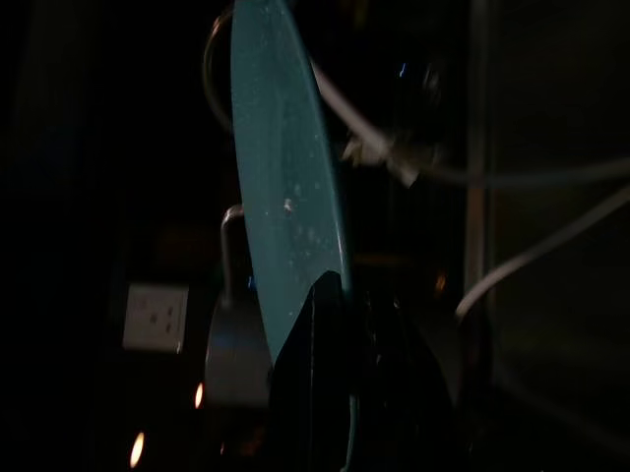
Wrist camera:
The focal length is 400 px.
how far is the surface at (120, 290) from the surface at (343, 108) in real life 37.5 centimetres or so.
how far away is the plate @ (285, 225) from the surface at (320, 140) I get 11.5 centimetres.
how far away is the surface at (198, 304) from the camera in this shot Approximately 54.6 centimetres.
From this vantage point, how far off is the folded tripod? This photo doesn't show any folded tripod.
